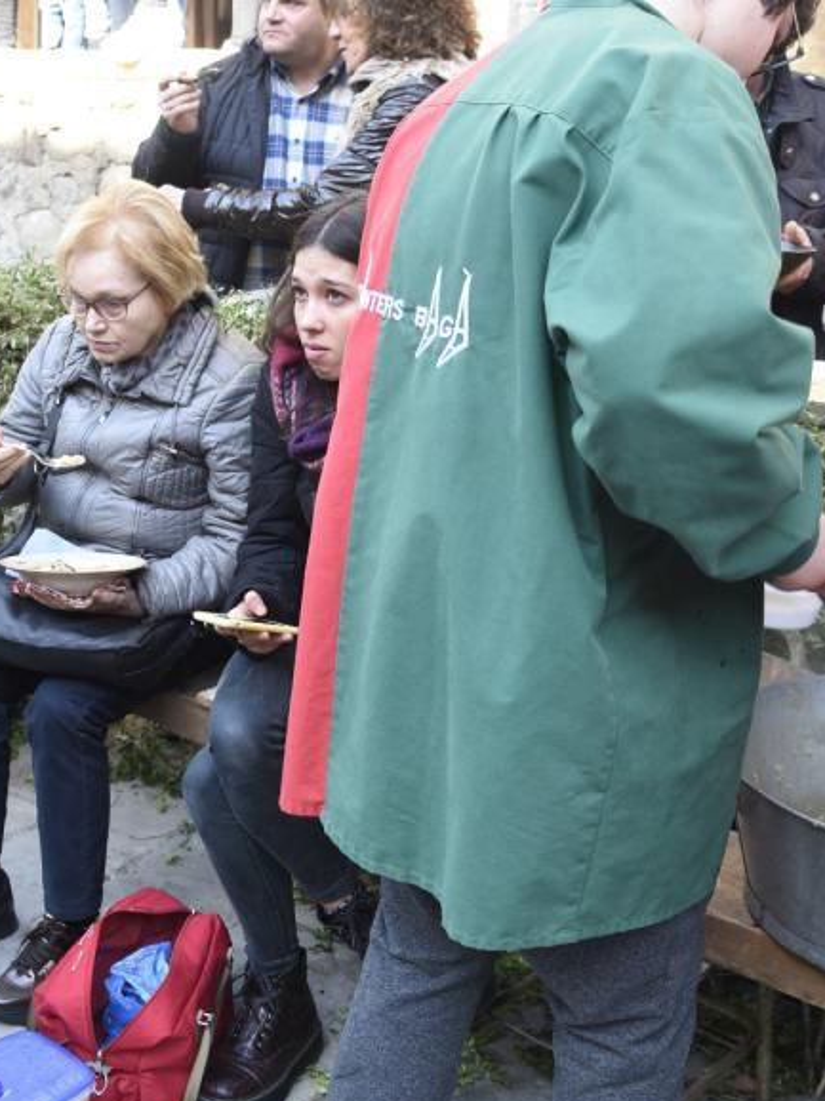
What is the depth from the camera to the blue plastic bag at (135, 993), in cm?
303.7
